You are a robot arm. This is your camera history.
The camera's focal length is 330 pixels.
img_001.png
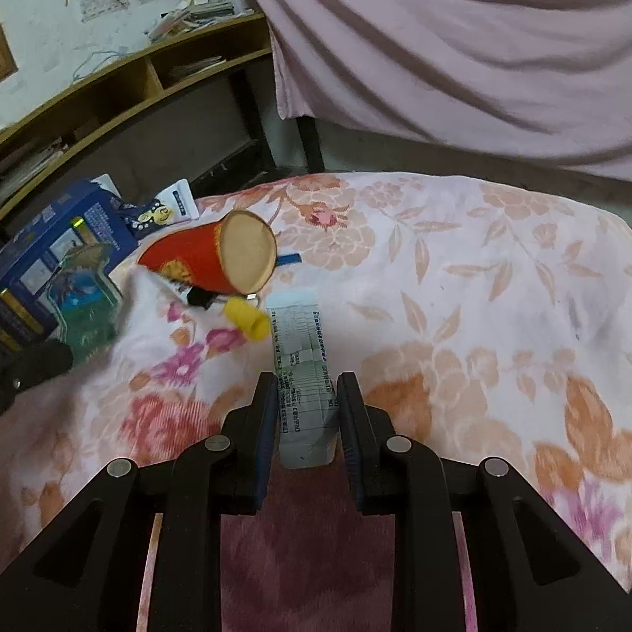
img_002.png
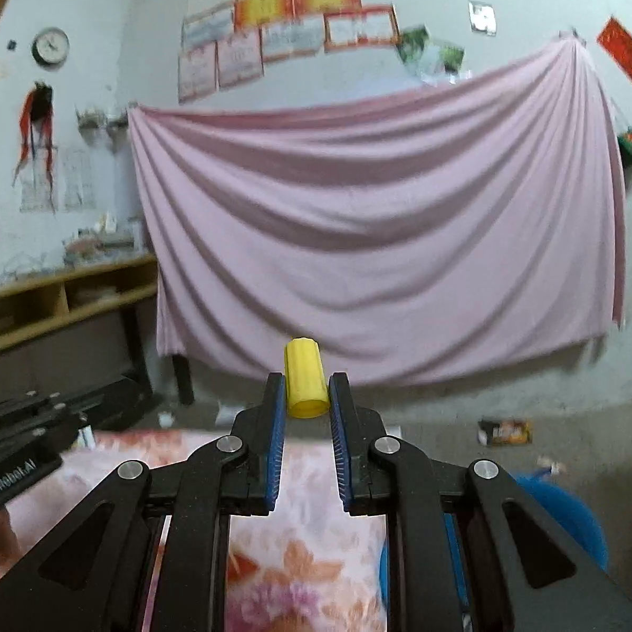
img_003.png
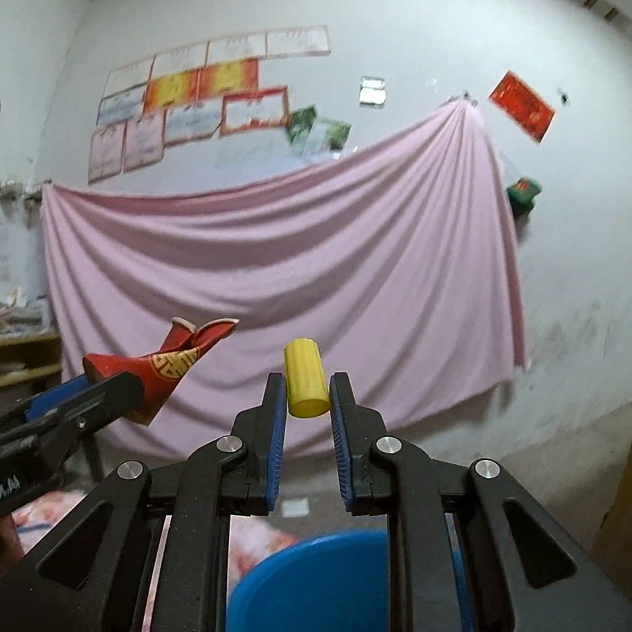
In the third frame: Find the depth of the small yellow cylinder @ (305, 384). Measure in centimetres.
approximately 11 cm
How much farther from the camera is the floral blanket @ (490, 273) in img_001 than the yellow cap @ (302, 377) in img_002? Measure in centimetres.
6 cm
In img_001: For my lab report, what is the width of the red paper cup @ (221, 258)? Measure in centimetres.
approximately 4 cm
